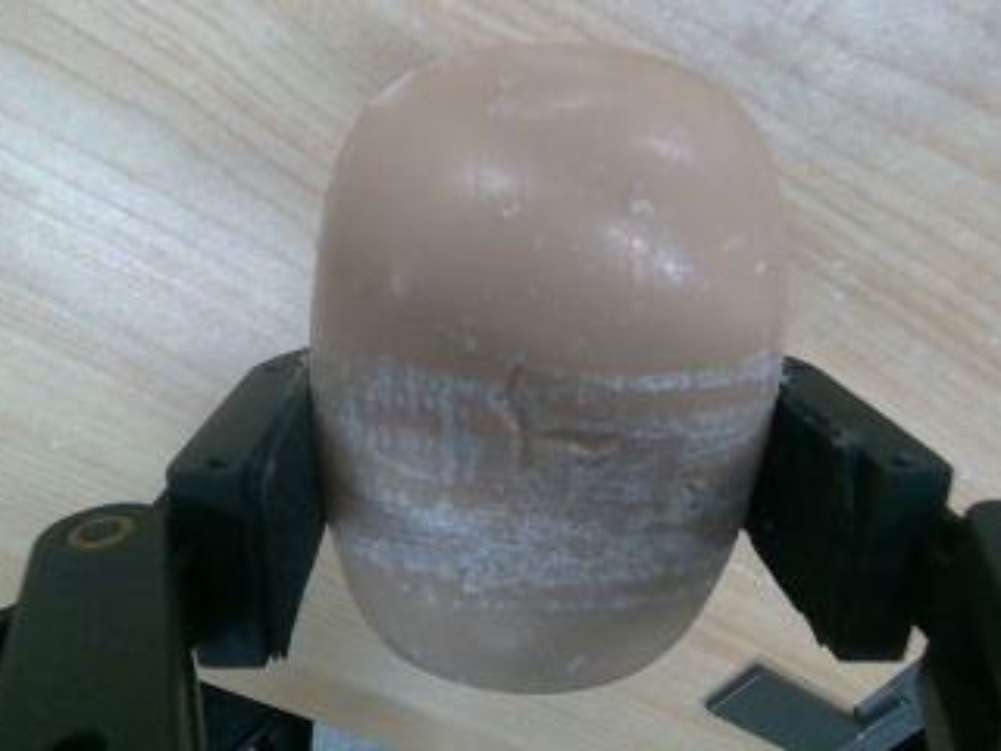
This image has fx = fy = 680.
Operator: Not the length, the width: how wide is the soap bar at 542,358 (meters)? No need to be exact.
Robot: Approx. 0.05 m
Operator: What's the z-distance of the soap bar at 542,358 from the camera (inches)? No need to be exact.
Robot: Approx. 3 in
